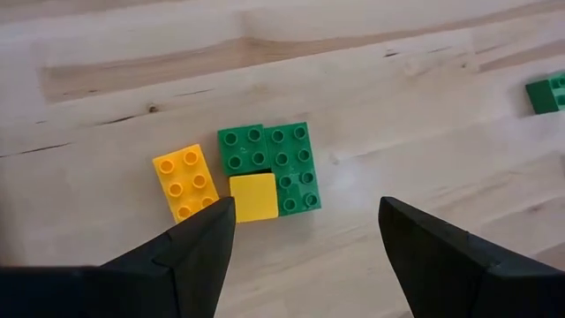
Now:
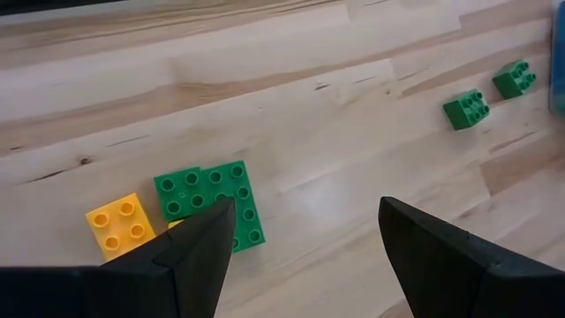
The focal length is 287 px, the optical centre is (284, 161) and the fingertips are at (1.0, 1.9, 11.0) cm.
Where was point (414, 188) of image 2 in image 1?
[480, 174]
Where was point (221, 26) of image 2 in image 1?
out of view
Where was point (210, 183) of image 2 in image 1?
[272, 141]
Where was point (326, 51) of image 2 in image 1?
[400, 15]
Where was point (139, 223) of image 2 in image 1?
[201, 173]
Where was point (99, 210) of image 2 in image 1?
[165, 157]
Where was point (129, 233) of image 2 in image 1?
[191, 182]
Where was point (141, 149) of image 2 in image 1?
[207, 102]
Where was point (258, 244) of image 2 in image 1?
[313, 209]
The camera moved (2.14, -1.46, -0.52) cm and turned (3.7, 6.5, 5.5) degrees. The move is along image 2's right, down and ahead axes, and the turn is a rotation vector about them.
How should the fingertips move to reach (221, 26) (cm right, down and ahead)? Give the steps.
Same point in image 1: out of view, so can't triangulate
Depth by eye: about 24.4 cm
Right of the camera = (x - centre x) * depth / focal length = (221 - 284) * 24.4 / 287 = -5.4 cm
Down from the camera = (y - centre y) * depth / focal length = (26 - 161) * 24.4 / 287 = -11.5 cm
From the fingertips = (right, down, depth) - fingertips = (-5.4, -11.5, 24.4) - (1.0, 1.9, 11.0) = (-6.4, -13.4, 13.4) cm
Between the fingers? no
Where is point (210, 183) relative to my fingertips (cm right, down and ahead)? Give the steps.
Same point in image 1: (272, 141)
Lens distortion: small
Without the rotation = (272, 141) rotated by (-3.7, -6.5, -5.5) degrees = (238, 162)
Shift in x = 238 - 210 = 28 px
Pixels from centre = 238 - 284 = -46 px
Depth = (focal length * move right - pixels from centre * move ahead) / shift = (287 * 2.14 - (-46) * (-0.52)) / 28 = (614.18 - 23.92) / 28 = 590.26 / 28 = 21.1 cm
Right of the camera = (x - centre x) * depth / focal length = (210 - 284) * 21.1 / 287 = -5.4 cm
Down from the camera = (y - centre y) * depth / focal length = (183 - 161) * 21.1 / 287 = 1.6 cm
From the fingertips = (right, down, depth) - fingertips = (-5.4, 1.6, 21.1) - (1.0, 1.9, 11.0) = (-6.4, -0.3, 10.1) cm
Between the fingers? no
